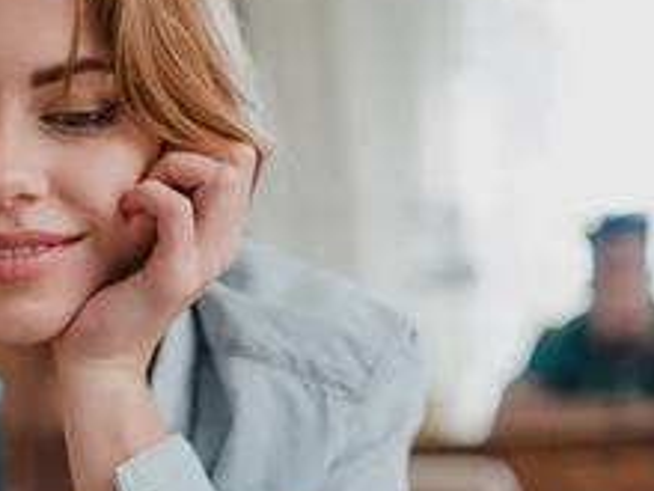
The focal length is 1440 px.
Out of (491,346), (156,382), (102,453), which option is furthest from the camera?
(491,346)

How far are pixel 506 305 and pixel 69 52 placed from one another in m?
2.32

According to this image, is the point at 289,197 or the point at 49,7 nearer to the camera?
the point at 49,7

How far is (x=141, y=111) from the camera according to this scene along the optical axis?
734 mm

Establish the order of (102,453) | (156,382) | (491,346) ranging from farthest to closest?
(491,346)
(156,382)
(102,453)

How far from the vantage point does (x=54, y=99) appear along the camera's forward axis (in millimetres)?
717

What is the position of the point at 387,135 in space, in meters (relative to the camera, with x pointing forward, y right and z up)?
(3.04, 0.12, 0.22)

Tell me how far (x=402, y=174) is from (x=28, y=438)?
2.24 meters

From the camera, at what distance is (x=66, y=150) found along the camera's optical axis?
72 cm

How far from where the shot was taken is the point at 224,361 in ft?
2.66

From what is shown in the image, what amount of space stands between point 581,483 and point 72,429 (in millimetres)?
1745

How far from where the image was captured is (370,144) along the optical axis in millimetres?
3047

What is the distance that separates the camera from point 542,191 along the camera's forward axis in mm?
3001

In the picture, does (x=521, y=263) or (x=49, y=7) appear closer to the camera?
(x=49, y=7)

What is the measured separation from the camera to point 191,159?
73 cm

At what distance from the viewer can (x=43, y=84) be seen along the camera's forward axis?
0.71 meters

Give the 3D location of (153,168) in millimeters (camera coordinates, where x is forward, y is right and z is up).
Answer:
(750, -91, 40)

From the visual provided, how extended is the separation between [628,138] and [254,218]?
2.59 feet

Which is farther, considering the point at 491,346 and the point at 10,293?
the point at 491,346

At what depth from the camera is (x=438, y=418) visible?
2.77 metres

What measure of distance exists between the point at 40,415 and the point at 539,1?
7.81 feet

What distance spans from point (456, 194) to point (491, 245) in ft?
0.41

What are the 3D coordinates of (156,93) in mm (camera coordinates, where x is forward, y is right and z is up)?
(736, -87, 77)
